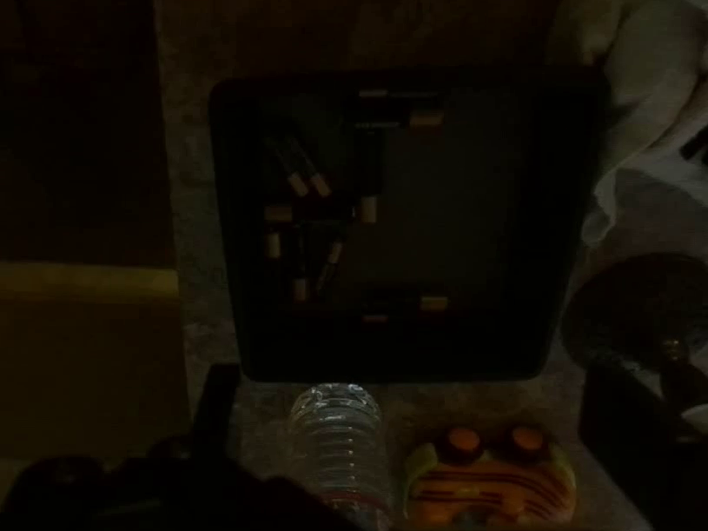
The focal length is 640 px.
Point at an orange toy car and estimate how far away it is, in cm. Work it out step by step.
Position in the image: (492, 488)
Edge pixels: (403, 480), (574, 473)
Span in pixels = sqrt((574 - 403)**2 + (480 - 473)**2) = 171 px
True span ~ 11.5 cm
Distance = focal length * true span / span in pixels = 640 * 11.5 / 171 = 43.0 cm
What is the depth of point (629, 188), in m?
0.343
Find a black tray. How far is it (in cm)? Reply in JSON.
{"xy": [400, 358], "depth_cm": 36.6}
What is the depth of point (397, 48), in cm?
30.8
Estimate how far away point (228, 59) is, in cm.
31.3
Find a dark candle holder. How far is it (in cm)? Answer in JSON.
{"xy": [647, 308], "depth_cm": 37.6}
